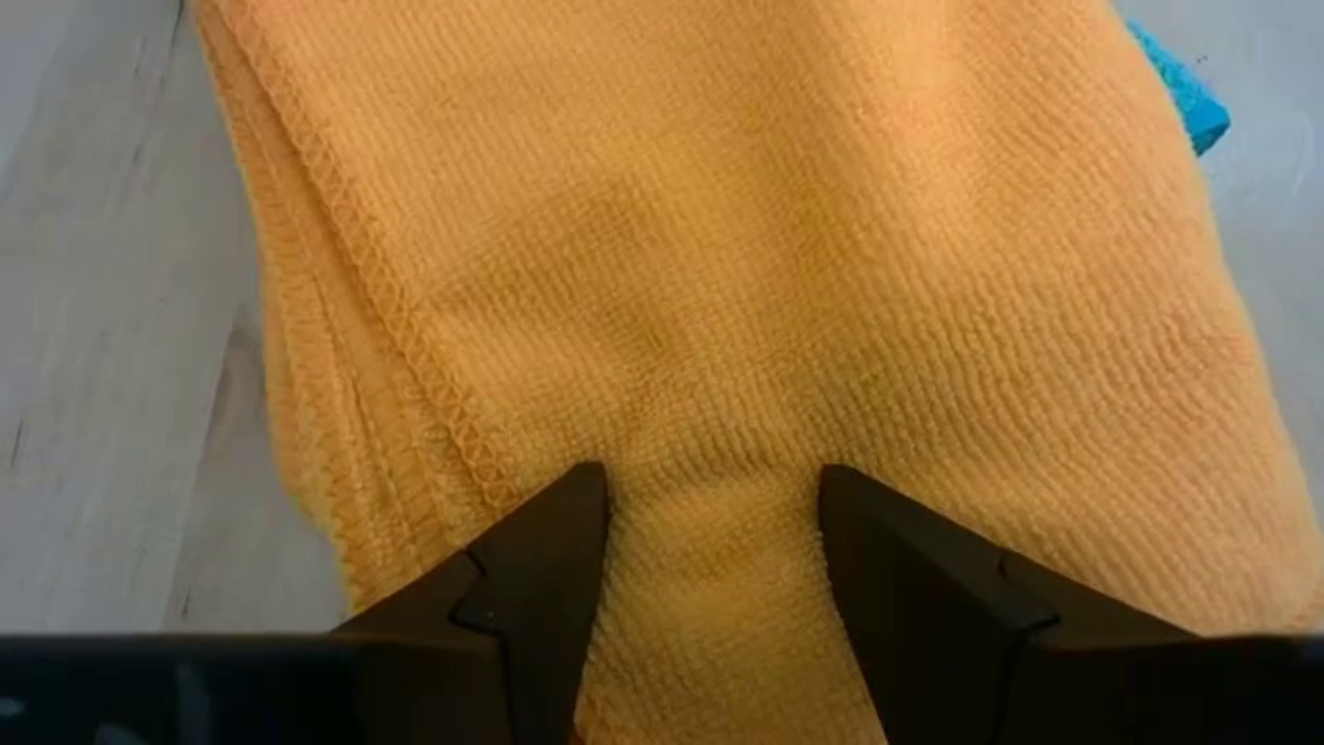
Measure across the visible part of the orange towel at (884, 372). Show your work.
True size: about 15.0 cm
Edges: (267, 372), (1267, 372)
Size in the image = 1267 - 267 = 1000 px
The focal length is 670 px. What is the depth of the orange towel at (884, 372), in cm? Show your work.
Depth = focal length * true size / size in the image = 670 * 15.0 / 1000 = 10.1 cm
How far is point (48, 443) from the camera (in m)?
0.093
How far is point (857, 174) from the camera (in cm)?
10.4
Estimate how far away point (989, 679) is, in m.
0.063
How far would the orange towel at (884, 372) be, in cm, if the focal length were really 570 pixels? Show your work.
Depth = focal length * true size / size in the image = 570 * 15.0 / 1000 = 8.6 cm
